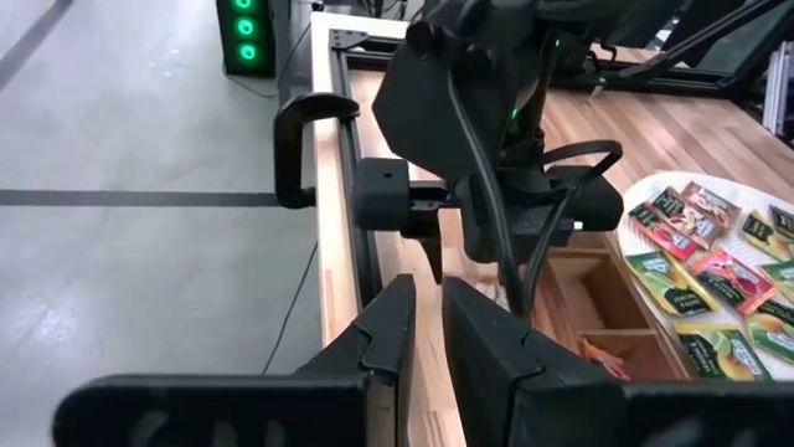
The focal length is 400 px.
whats the distance to the reddish packet at (x=676, y=243) from the gripper fingers
Measure in millimetres. No need to be exact. Return JSON. -> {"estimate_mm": 450}
